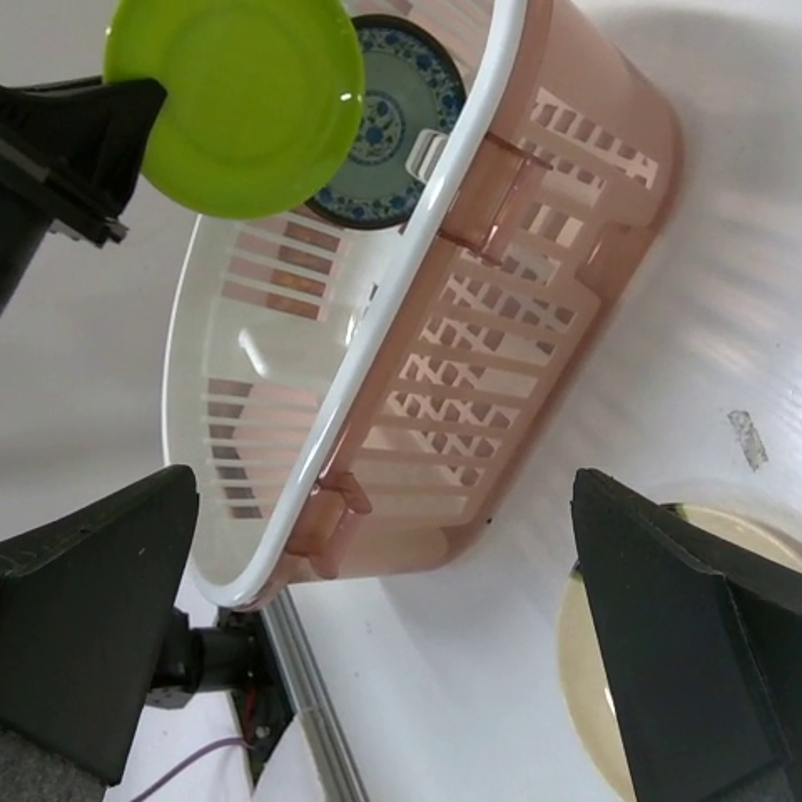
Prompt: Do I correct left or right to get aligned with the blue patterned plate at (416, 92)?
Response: right

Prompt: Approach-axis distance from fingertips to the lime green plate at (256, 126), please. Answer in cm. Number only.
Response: 30.0

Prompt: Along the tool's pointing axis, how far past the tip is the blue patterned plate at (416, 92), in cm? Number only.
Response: 41.5

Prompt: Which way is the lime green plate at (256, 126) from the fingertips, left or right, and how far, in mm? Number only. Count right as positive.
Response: -88

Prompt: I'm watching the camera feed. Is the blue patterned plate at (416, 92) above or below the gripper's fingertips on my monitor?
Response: above

